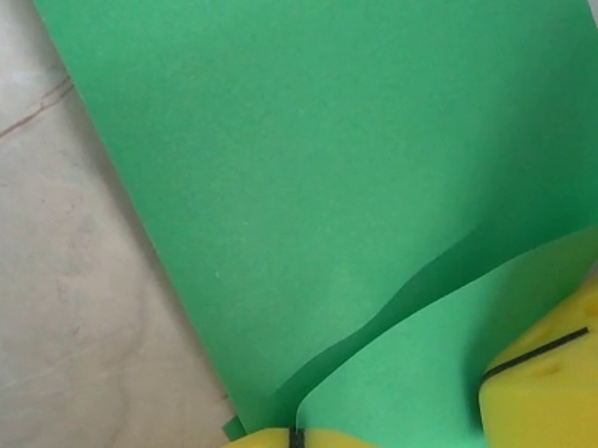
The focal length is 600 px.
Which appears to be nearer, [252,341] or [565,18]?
[252,341]

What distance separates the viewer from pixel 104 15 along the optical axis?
0.077m

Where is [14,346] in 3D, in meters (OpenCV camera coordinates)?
(-0.037, 0.016, 0.075)

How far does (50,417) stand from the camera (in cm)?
7.8

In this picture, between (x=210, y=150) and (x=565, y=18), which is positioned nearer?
(x=210, y=150)

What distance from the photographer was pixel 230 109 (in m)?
0.086

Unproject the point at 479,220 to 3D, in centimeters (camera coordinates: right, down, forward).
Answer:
(3.3, -0.1, 10.9)

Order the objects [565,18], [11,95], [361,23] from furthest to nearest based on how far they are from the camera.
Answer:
1. [565,18]
2. [361,23]
3. [11,95]

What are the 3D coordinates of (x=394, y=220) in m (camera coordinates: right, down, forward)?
(0.016, 0.000, 0.100)

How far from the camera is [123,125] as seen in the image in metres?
0.079

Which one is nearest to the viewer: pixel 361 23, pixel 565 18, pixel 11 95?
pixel 11 95

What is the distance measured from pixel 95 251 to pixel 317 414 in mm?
43

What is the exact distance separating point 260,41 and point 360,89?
1.8 centimetres

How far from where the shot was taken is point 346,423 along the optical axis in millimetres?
96

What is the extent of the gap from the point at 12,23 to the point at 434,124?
0.218 feet

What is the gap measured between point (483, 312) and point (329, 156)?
0.142ft

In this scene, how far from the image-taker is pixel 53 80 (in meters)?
0.077

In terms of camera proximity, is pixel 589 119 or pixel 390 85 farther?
pixel 589 119

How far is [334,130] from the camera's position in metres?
0.094

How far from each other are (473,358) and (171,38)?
7.6 cm

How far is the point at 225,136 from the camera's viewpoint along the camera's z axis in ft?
0.281

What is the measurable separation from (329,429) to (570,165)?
7.2 cm

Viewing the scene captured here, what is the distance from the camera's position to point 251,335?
9.0 cm
